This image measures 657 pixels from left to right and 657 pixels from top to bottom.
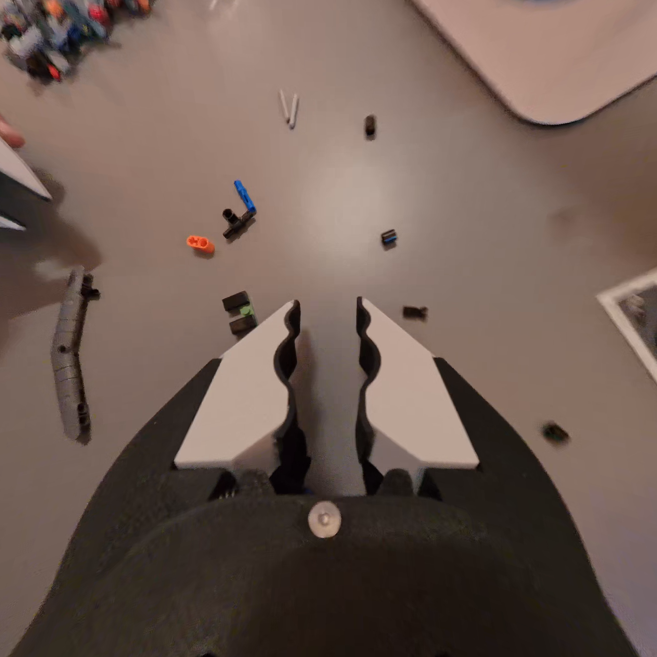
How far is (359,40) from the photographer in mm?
195

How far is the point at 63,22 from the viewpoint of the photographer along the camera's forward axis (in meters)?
0.21

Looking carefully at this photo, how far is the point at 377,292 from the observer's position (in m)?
0.17

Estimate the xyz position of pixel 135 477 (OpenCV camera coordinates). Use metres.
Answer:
(-0.041, 0.032, 0.059)

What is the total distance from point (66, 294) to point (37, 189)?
6.5 cm

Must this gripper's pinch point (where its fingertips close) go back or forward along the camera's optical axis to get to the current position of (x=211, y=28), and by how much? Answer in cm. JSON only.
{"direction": "forward", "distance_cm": 6.1}

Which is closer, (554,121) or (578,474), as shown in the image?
(578,474)

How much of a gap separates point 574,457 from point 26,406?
0.33m

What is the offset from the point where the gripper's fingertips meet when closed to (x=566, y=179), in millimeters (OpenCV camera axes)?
(140, -73, 10)

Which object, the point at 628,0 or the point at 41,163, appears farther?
the point at 41,163

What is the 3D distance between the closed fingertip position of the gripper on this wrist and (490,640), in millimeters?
130

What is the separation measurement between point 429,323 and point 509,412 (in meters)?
0.06

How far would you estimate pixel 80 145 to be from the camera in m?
0.21

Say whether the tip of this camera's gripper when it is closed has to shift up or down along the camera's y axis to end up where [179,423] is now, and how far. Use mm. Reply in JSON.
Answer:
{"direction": "down", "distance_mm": 39}

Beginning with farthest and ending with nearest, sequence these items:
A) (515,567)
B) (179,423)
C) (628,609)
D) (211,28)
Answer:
(211,28) > (628,609) > (179,423) > (515,567)

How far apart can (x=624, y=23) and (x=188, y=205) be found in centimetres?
29.6

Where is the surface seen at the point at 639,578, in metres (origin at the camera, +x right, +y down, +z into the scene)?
(0.147, 0.118, 0.130)

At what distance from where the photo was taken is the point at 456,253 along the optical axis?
16.5 cm

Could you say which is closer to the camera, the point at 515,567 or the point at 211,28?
the point at 515,567

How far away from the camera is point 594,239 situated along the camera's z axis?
0.16 metres

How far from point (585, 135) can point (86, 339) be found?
0.34 m

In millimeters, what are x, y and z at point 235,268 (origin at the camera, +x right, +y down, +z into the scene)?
(-61, -40, 182)

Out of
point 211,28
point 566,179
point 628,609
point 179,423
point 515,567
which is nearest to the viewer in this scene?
point 515,567

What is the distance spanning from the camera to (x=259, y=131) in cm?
19.5

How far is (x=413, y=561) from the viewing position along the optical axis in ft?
0.15

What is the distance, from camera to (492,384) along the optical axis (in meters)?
0.15

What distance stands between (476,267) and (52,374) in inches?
11.11
